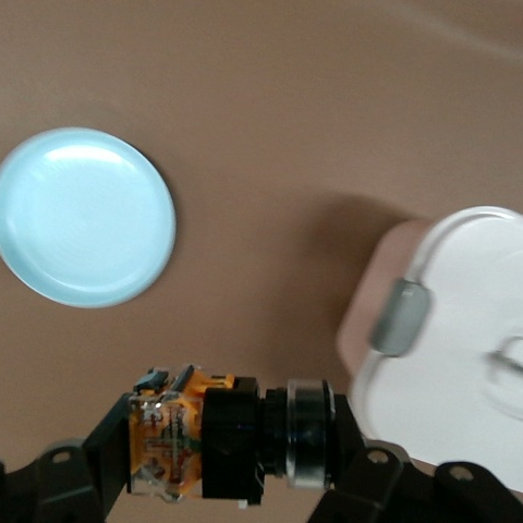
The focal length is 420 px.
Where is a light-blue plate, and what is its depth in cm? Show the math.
Location: (83, 217)
Edges: (81, 129), (81, 306)
Size in pixels = 306 - 129 = 177 px
Real size ~ 18.8 cm
Depth = focal length * real size / size in pixels = 420 * 18.8 / 177 = 44.6 cm
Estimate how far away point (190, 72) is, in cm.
44.2
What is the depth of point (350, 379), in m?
0.537
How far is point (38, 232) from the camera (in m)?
0.450
